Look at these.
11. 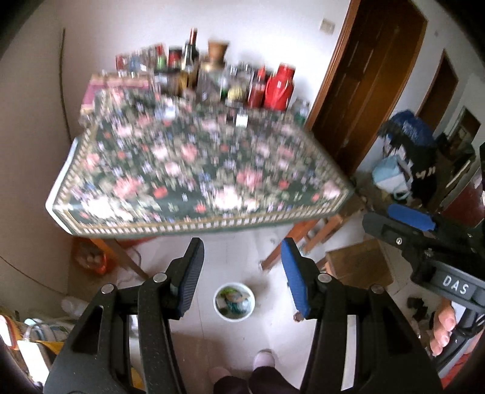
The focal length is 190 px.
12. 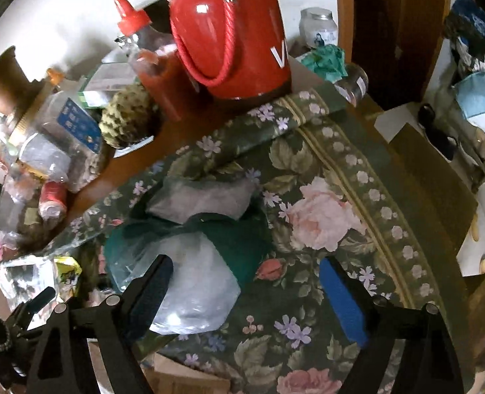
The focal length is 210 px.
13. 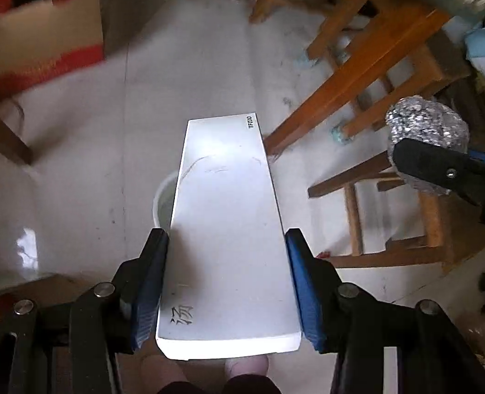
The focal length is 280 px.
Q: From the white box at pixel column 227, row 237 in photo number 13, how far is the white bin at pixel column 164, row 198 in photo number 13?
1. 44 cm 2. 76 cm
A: 1
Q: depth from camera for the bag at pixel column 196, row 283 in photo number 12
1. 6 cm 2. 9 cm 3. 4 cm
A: 2
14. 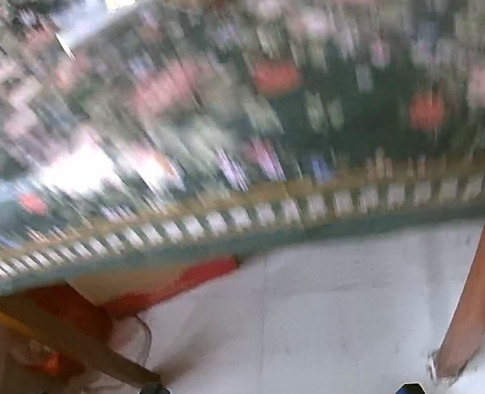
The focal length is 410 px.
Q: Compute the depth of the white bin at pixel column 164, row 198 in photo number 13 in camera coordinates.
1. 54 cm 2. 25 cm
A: 1
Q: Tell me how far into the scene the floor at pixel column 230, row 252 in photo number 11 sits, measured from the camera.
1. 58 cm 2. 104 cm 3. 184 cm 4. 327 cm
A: 2
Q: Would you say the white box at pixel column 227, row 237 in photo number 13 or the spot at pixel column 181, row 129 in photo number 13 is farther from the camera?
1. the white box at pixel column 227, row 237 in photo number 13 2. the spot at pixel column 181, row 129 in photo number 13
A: 2
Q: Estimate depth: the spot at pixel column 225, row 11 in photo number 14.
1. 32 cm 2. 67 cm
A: 1
